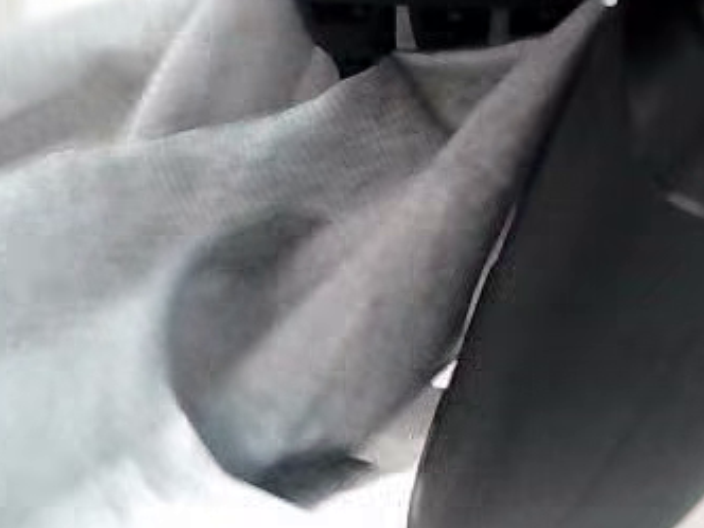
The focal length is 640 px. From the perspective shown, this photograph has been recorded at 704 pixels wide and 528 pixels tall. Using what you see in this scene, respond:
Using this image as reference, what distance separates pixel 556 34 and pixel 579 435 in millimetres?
48

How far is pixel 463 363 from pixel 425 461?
0.02 m

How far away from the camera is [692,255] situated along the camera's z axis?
5.6cm

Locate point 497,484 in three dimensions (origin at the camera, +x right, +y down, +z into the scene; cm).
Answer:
(1.9, 3.0, 8.6)

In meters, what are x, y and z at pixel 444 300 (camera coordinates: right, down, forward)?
(0.013, 0.005, 0.090)

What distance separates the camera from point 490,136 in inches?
3.08

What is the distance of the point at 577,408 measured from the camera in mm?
72

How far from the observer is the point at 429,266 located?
0.287 feet

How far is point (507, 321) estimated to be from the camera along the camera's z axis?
7.6 cm

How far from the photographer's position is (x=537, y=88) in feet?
0.24

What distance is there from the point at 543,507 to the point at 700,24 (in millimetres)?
64

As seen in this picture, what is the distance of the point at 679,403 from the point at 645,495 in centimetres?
1.8

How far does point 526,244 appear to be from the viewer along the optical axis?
7.1 cm

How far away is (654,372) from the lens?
65 millimetres

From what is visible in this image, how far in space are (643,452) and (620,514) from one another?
13 mm

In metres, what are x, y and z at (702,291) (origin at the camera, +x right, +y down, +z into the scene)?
(0.034, 0.003, 0.057)

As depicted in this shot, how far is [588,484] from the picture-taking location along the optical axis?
7.9 centimetres
